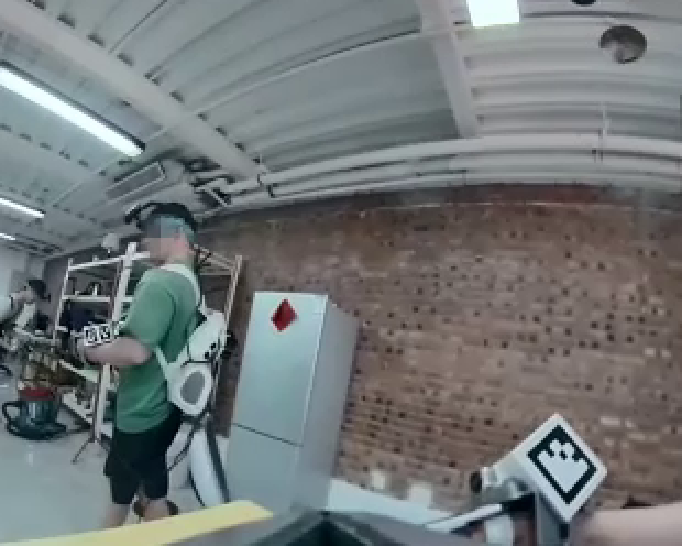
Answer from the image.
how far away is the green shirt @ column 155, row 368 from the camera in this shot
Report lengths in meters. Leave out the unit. 1.01
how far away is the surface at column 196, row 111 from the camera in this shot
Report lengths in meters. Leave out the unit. 2.35
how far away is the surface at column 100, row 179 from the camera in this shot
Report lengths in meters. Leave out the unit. 3.49
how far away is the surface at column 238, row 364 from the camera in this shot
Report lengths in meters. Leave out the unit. 2.63
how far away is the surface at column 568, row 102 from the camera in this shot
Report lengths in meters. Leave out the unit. 1.83
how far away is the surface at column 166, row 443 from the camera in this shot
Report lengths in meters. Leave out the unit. 1.02
